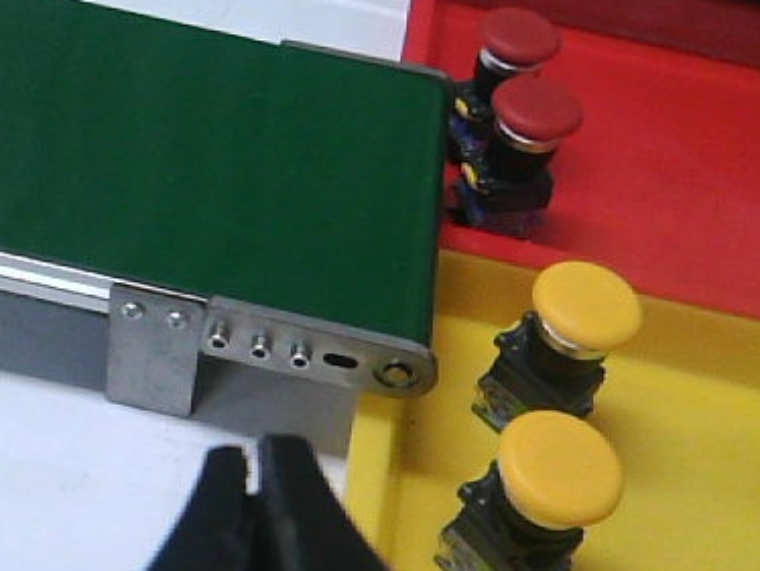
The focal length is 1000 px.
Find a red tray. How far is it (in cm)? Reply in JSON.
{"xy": [734, 169], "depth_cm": 52.6}
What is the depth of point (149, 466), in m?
0.370
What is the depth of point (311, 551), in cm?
8.7
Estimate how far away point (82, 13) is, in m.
0.432
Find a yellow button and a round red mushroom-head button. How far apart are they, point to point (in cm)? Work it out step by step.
Yellow button: pixel (563, 474), depth ≈ 29.7 cm
Round red mushroom-head button: pixel (535, 108), depth ≈ 41.6 cm
Gap in the image plane ≈ 12.7 cm
Depth gap = 41.6 − 29.7 = 11.9 cm
Total distance = √(gap in the image plane² + depth gap²) = √(12.7² + 11.9²) = 17.4 cm
